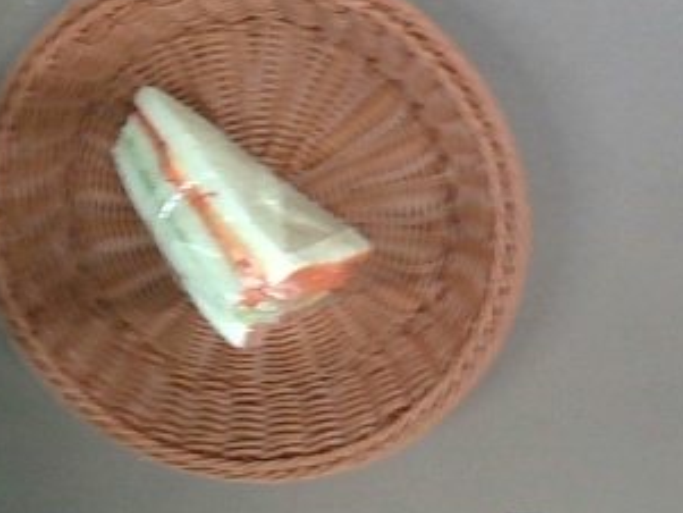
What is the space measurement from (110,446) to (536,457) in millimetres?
269

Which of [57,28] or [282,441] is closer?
[57,28]

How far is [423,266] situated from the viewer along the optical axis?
508 millimetres

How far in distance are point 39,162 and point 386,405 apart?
23.9cm

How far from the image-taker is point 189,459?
518mm

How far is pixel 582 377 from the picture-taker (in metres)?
0.539

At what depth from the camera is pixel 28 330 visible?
1.645ft

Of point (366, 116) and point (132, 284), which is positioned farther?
point (132, 284)

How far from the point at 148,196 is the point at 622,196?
26.5cm

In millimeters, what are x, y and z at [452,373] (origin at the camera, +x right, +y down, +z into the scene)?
(62, 64, 494)

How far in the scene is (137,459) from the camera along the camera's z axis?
0.576 metres

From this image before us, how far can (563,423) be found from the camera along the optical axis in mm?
549

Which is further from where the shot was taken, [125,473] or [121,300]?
[125,473]

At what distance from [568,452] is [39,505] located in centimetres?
34.1

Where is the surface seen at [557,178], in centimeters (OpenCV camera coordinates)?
(12.4, -4.5, 50.0)

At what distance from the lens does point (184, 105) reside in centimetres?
48.7

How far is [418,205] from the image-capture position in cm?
49.7

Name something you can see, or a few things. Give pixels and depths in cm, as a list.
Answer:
- basket (416, 80): 46.1 cm
- sandwich (230, 212): 41.5 cm
